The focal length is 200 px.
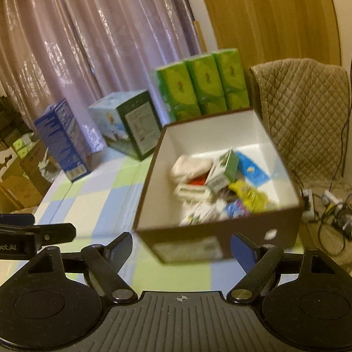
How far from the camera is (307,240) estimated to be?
0.582 metres

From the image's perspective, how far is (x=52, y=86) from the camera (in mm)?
1405

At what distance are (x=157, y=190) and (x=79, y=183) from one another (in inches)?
16.79

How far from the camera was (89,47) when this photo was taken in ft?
3.967

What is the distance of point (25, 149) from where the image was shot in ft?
4.235

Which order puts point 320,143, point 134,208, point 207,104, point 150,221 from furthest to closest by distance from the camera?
1. point 320,143
2. point 207,104
3. point 134,208
4. point 150,221

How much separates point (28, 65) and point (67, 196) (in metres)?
1.531

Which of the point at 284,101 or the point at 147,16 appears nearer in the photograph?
the point at 284,101

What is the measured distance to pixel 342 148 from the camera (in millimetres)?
637

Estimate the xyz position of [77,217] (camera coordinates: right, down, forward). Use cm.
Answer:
(-29.3, 12.1, 54.3)

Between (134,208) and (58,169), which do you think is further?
(58,169)

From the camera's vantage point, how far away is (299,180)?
76.6 cm

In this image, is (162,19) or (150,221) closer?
(150,221)

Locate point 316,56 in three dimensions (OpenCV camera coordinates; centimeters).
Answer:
(51.2, -45.6, 51.7)

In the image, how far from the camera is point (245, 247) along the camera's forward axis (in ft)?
0.342

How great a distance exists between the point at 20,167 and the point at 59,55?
94.1 cm

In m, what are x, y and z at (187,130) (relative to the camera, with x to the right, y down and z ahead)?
(0.031, -0.123, 0.544)

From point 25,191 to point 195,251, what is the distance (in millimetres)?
1399

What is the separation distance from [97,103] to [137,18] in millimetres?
931

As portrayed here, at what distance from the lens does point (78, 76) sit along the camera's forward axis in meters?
1.361

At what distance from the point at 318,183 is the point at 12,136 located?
239.8cm

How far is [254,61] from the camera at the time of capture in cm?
57.6

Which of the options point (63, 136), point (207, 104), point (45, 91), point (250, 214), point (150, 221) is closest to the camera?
point (250, 214)
